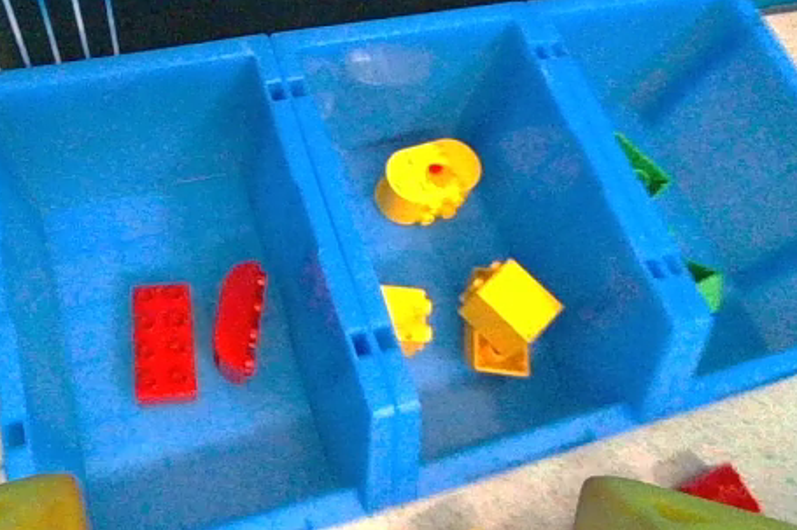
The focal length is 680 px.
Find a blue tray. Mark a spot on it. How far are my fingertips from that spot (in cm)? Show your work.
Where the fingertips would meet: pixel (326, 513), depth ~ 9.3 cm
Blue tray: pixel (179, 163), depth ~ 41.0 cm
Ahead = object depth - fingertip depth = 41.0 - 9.3 = 31.7 cm
Right of the fingertips ~ -8.4 cm
Down from the fingertips ~ -9.4 cm
Distance = sqrt(ahead**2 + right**2 + down**2) = sqrt(31.7**2 + (-8.4)**2 + (-9.4)**2) = 34.1 cm
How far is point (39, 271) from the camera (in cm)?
36.1
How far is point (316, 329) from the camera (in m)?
0.339
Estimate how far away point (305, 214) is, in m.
0.317
